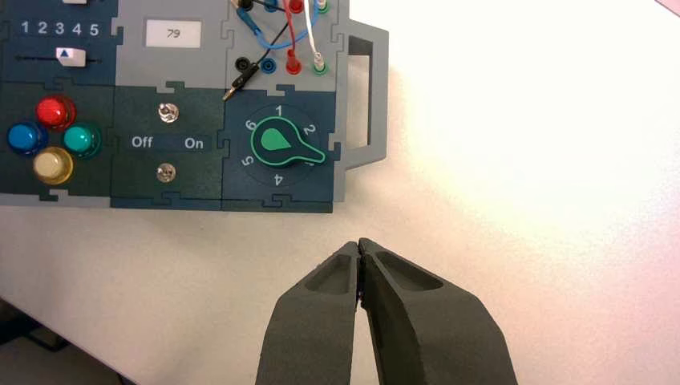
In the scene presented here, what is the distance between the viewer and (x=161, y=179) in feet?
0.995

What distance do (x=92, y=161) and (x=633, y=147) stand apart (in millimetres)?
583

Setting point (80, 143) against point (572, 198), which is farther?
point (572, 198)

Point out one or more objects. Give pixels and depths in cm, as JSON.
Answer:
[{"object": "knob", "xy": [281, 143], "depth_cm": 28.6}]

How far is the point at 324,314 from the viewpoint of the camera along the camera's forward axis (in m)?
0.076

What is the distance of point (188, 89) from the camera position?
1.004ft

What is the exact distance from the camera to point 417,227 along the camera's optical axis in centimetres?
39.7

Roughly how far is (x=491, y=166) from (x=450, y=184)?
0.054 m

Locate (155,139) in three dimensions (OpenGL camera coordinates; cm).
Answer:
(-16.4, 4.5, -30.4)

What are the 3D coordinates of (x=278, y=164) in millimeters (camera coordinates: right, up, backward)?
(-50, 22, -285)

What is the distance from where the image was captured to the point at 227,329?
389 millimetres

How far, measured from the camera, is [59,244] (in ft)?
1.265

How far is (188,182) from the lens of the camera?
30.4 centimetres

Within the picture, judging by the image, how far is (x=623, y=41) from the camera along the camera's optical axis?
402 millimetres

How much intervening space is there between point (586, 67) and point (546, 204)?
171 millimetres

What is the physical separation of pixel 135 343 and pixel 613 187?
1.926ft

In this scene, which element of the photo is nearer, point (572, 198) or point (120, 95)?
point (120, 95)

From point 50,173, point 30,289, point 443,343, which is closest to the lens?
point 443,343
